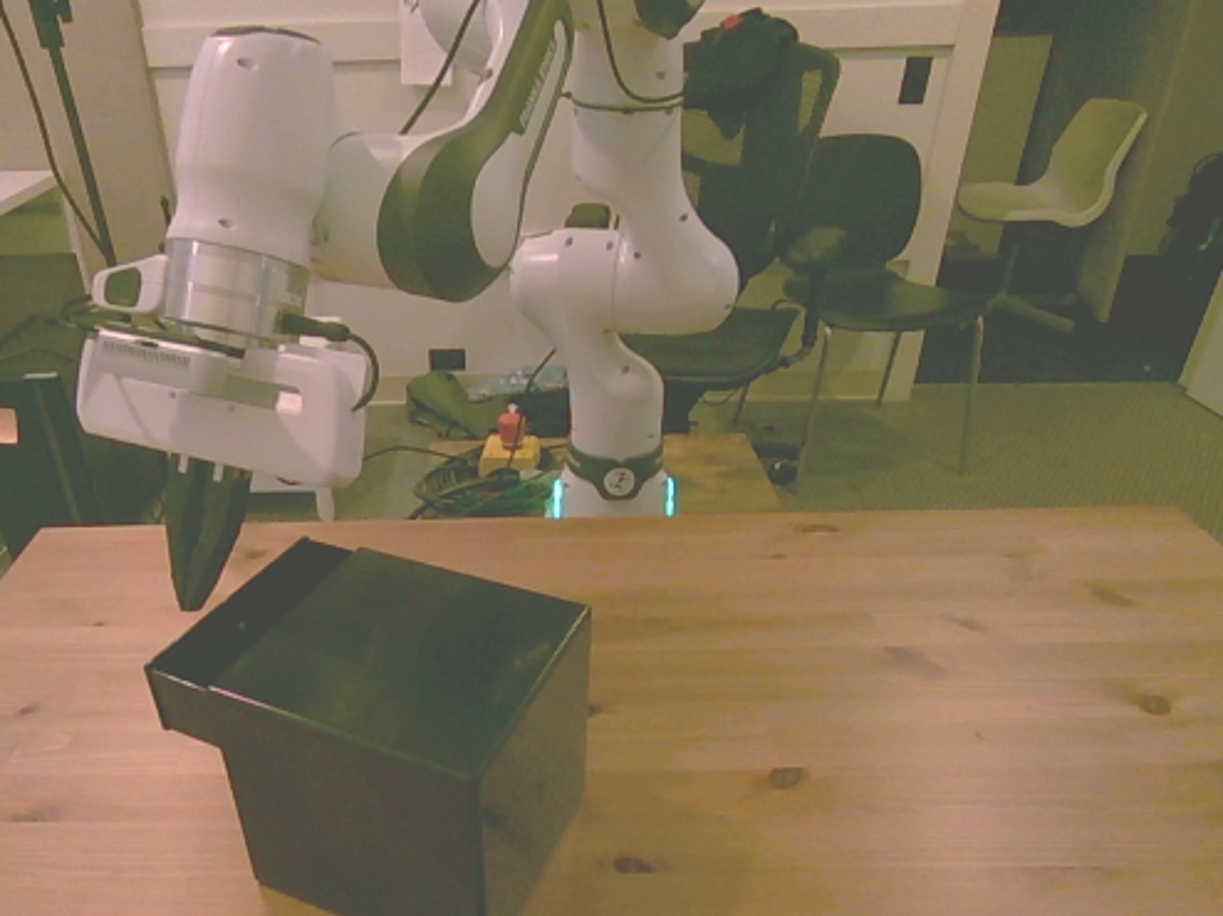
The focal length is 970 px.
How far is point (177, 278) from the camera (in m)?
0.559
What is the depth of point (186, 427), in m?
0.596
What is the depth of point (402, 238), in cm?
58.0
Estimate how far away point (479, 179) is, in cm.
57.1
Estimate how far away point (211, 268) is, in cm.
55.1
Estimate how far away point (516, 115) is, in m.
0.606
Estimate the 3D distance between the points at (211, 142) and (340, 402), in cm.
16.0
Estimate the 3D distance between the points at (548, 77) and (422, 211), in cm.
16.3
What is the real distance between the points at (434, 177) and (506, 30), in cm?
15.0
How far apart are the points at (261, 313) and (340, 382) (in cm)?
6.4
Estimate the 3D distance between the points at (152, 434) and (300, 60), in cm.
23.5
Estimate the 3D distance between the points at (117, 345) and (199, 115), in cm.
14.8
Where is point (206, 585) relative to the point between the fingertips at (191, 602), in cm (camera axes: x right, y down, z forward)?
1.2, -1.1, -0.7
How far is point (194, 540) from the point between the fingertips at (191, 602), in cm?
4.4
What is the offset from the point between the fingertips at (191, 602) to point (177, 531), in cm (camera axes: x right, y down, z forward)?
-0.5, -4.6, -1.4
